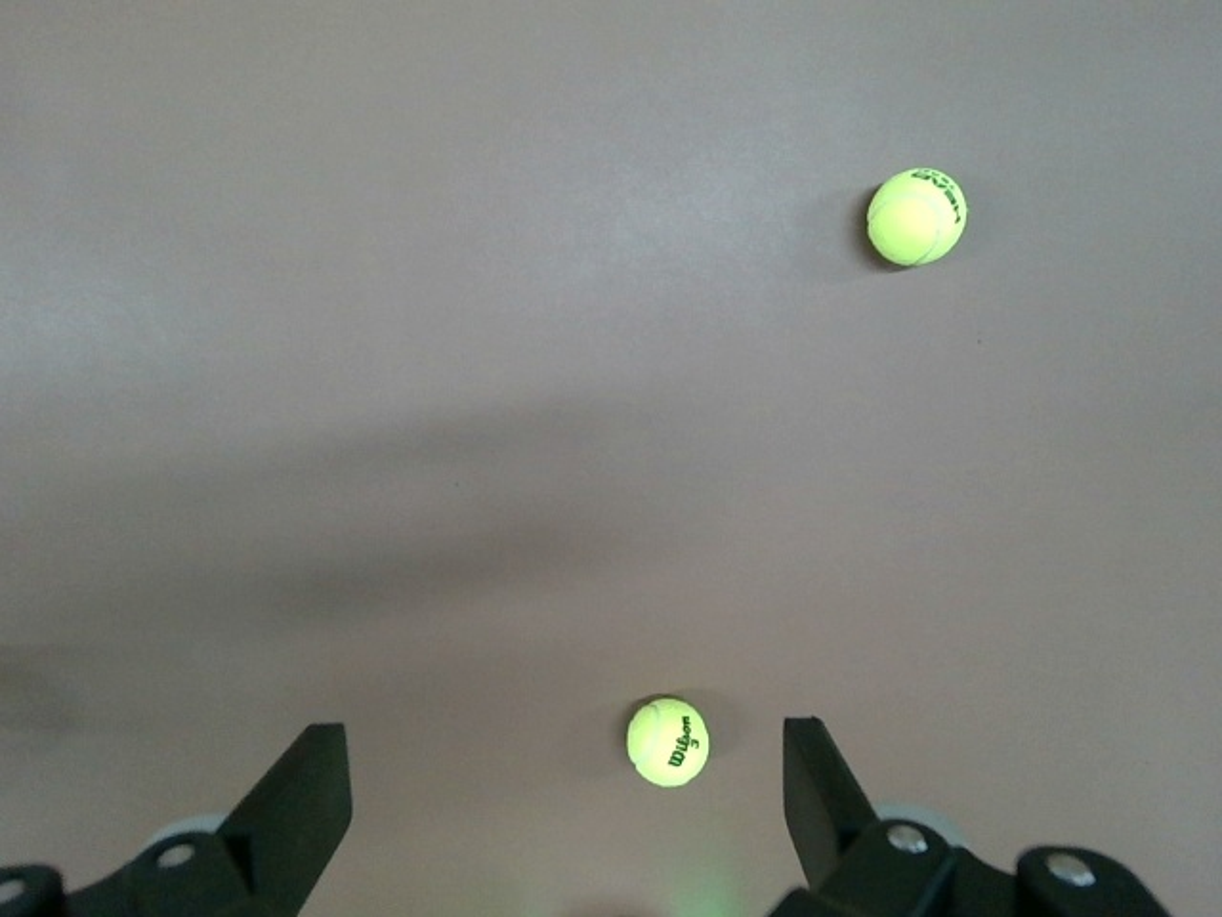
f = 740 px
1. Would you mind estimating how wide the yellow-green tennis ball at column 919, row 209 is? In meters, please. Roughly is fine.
My estimate is 0.07 meters.
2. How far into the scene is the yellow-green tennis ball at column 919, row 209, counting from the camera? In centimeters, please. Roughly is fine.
It's roughly 51 centimeters from the lens.
